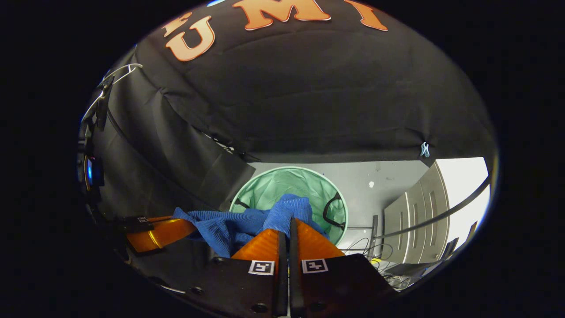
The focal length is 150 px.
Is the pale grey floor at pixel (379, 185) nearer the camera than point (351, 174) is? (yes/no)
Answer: Yes
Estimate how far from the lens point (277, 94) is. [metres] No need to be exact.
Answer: 0.65 metres
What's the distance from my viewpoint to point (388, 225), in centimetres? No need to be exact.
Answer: 58 centimetres
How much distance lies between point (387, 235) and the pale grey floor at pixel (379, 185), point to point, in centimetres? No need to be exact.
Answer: 48 centimetres
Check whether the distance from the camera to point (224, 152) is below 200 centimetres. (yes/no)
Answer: Yes
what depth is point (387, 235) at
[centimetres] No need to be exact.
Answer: 54 centimetres
